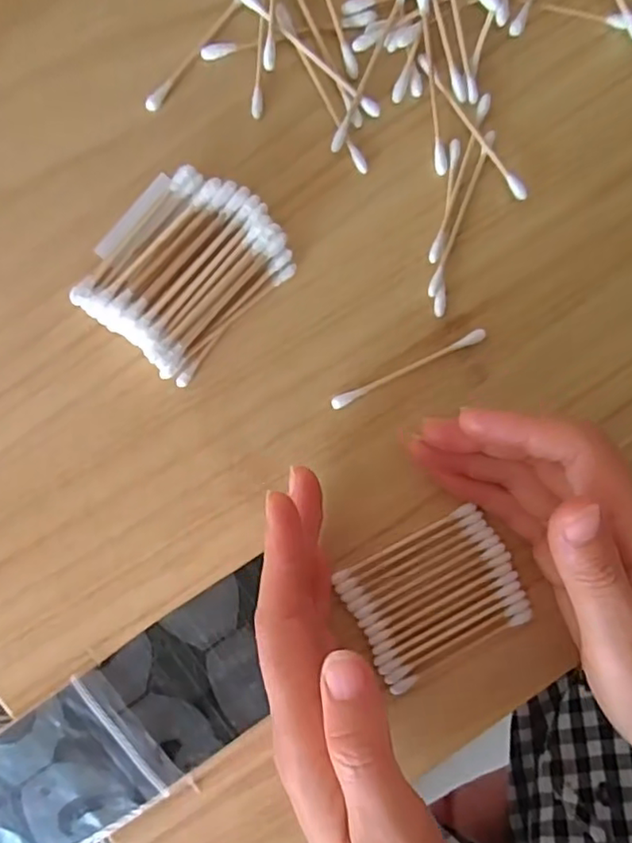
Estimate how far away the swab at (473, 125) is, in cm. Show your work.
Edges: (427, 67), (525, 198)
Physical span ≈ 6.8 cm
Apparent span = √((525 − 427)² + (198 − 67)²) = 164 px
Focal length ≈ 630 px
Distance from the camera = focal length × physical span ÷ apparent span = 630 × 6.8 ÷ 164 = 26.1 cm
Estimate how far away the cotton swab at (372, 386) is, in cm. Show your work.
Edges: (330, 406), (486, 332)
Physical span ≈ 7.3 cm
Apparent span = √((486 − 330)² + (406 − 332)²) = 173 px
Distance from the camera = focal length × physical span ÷ apparent span = 630 × 7.3 ÷ 173 = 26.6 cm
